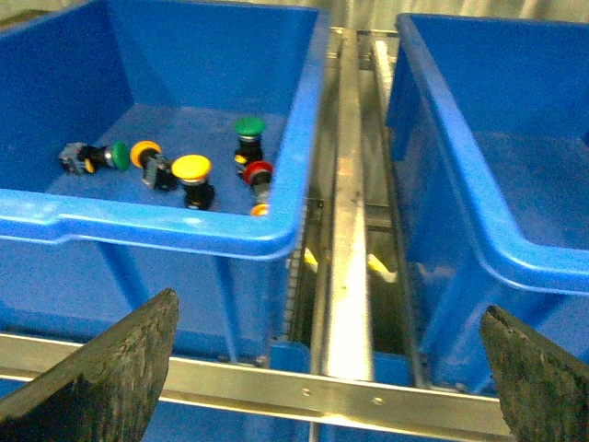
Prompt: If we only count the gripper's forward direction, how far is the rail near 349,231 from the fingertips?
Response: 253 mm

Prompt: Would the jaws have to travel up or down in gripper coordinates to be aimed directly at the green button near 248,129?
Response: down

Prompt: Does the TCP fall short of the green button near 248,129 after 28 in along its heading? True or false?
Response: false

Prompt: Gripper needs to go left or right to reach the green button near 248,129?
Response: left

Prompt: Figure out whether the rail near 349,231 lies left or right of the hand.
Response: right

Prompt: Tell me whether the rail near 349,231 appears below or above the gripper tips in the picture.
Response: above

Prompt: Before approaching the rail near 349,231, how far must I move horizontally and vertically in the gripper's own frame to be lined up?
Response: 49 mm right; 127 mm down

